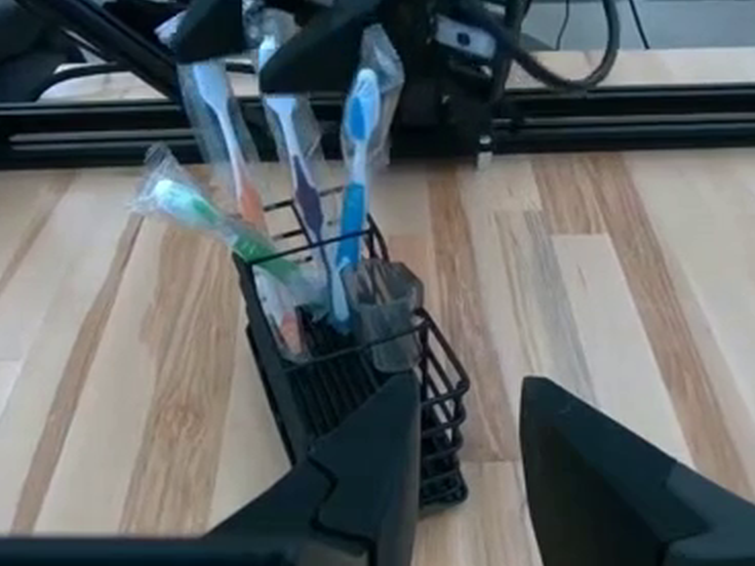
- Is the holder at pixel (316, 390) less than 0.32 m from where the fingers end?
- Yes.
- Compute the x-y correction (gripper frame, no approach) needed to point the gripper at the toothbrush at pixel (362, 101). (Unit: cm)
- Go 2.9 cm to the left and 3.1 cm up.
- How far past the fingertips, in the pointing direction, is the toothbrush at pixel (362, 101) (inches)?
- The toothbrush at pixel (362, 101): 7.5 in.
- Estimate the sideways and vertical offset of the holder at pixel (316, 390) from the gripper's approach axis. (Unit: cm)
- To center the holder at pixel (316, 390) on the tool axis, the gripper moves 5.5 cm to the left and 10.6 cm down.
